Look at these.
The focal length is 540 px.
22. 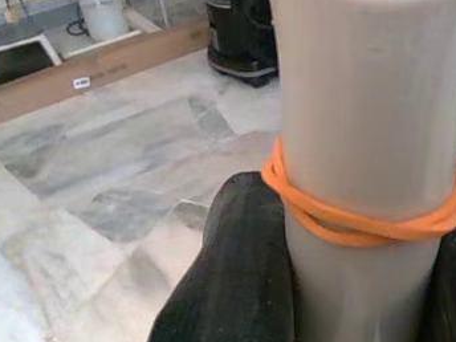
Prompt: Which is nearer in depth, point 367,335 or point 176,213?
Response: Point 367,335.

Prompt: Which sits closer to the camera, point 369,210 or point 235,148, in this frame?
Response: Point 369,210.

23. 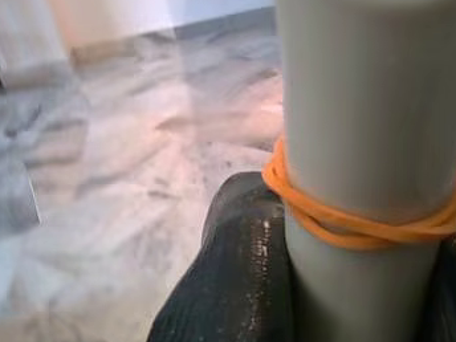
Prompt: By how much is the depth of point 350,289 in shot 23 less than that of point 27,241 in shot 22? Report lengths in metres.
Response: 1.2m.

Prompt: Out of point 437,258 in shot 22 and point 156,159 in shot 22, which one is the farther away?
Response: Point 156,159 in shot 22.

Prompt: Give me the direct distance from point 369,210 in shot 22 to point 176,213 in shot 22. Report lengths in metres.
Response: 1.2m.

